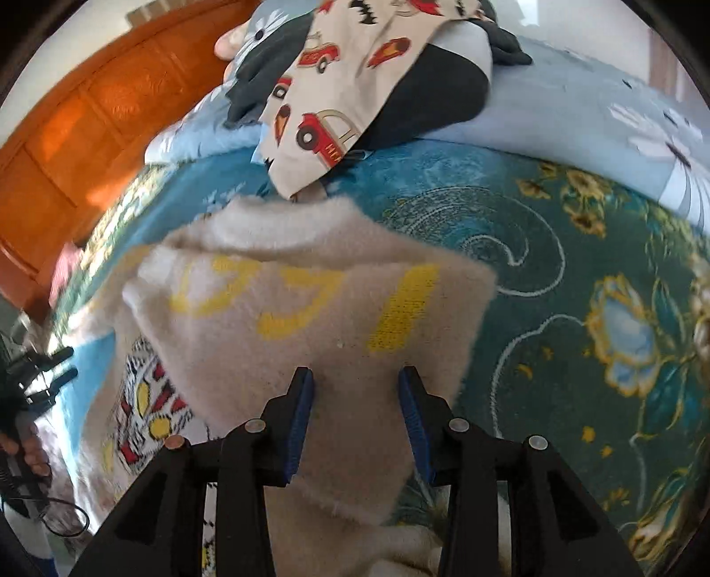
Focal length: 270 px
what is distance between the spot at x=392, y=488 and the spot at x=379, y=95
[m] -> approximately 0.289 m
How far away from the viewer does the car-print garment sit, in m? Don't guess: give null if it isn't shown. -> approximately 0.188 m
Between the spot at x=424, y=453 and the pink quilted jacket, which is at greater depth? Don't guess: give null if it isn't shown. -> null
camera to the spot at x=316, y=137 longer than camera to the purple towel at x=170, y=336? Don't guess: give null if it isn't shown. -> null
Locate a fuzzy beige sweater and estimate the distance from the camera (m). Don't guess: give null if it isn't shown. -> x=311, y=311, 0.139 m
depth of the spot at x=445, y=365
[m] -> approximately 0.116 m
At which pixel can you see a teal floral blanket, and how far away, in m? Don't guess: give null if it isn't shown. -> x=577, y=266, 0.137 m
